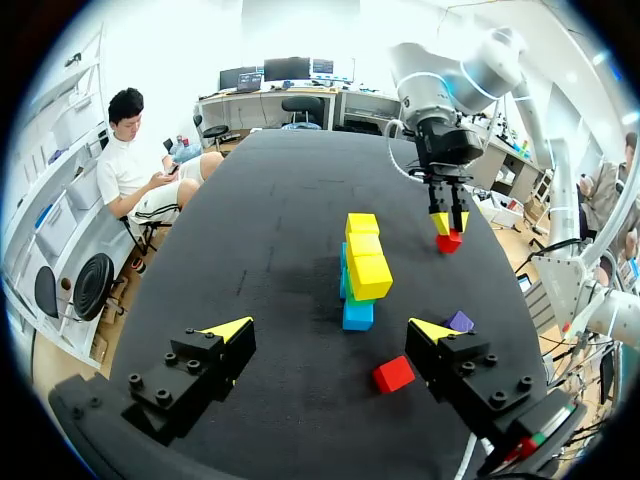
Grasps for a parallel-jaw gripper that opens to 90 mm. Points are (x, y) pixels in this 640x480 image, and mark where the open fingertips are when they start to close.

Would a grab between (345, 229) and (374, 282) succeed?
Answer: No

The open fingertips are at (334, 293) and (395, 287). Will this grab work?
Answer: Yes

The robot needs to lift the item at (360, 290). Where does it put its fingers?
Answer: [[330, 263], [387, 262]]

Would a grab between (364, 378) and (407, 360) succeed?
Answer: Yes

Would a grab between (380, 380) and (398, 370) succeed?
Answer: No

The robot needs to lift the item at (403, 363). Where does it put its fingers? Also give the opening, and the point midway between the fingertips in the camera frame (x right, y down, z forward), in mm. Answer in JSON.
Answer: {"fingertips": [[360, 393], [419, 365]], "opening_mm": 76, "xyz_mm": [67, 146, 187]}

